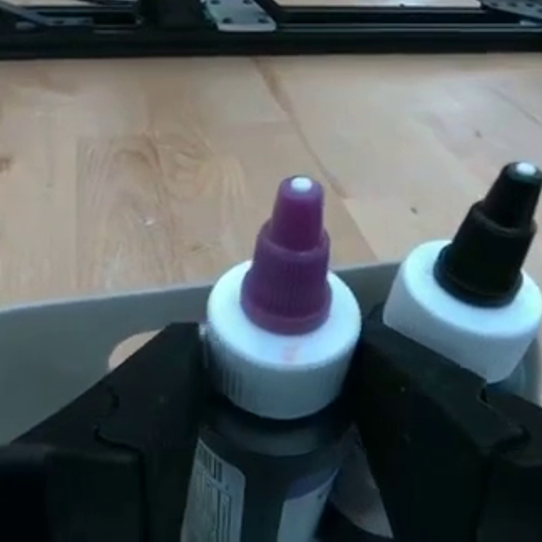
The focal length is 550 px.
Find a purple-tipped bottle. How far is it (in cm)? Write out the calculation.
Location: (283, 310)
Opposite edges: (207, 354), (347, 367)
Span in pixels = √((347 - 207)² + (367 - 354)²) = 141 px
Physical span ≈ 2.4 cm
Distance from the camera = focal length · physical span / span in pixels = 550 · 2.4 / 141 = 9.4 cm
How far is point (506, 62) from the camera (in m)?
0.45
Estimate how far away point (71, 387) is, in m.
0.13
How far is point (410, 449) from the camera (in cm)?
7.8
